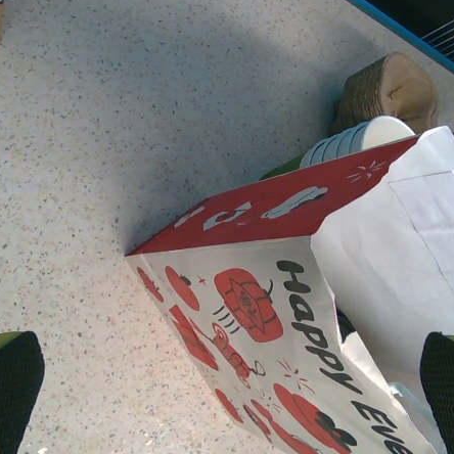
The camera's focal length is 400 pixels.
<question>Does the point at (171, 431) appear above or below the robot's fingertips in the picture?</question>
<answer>below</answer>
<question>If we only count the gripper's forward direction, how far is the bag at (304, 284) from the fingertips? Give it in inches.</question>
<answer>2.4 in</answer>
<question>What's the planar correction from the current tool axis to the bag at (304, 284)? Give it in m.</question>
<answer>0.029 m right / 0.027 m down</answer>
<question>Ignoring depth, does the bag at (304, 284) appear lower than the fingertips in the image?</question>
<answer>no</answer>
